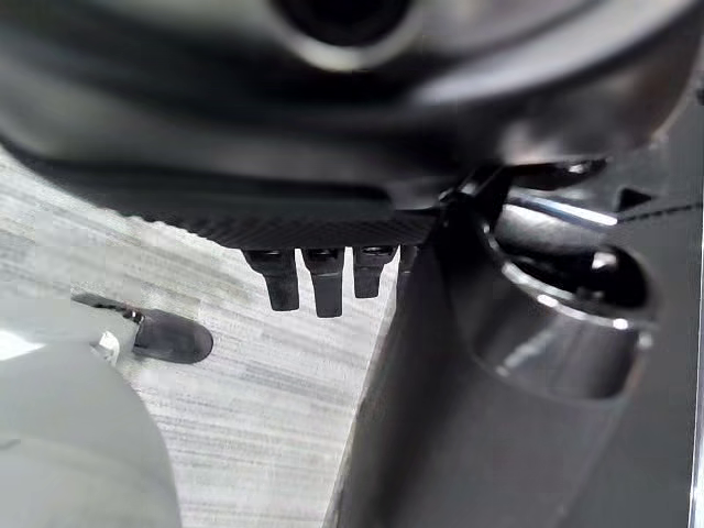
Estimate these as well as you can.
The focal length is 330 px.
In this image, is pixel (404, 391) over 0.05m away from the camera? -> yes
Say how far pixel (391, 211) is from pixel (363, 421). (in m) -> about 0.054m
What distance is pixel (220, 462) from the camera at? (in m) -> about 0.576m
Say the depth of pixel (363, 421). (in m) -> about 0.087m
